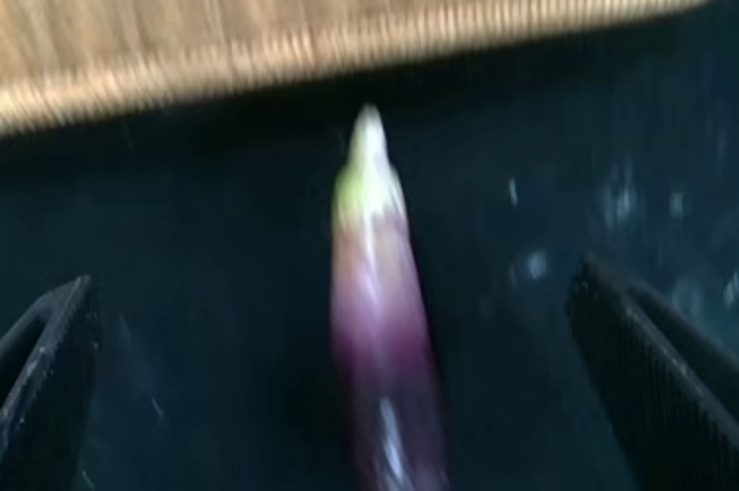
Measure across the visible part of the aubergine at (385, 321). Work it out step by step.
Real span ~ 3.6 cm
Edges: (333, 332), (426, 314)
Apparent span = sqrt((426 - 333)**2 + (332 - 314)**2) = 95 px
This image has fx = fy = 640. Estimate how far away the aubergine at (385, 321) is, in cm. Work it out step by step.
Depth = focal length * real span / apparent span = 640 * 3.6 / 95 = 24.3 cm
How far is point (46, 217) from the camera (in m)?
0.25
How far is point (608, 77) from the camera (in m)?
0.26
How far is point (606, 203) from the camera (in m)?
0.27
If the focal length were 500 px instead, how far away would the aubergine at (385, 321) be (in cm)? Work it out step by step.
Depth = focal length * real span / apparent span = 500 * 3.6 / 95 = 18.9 cm
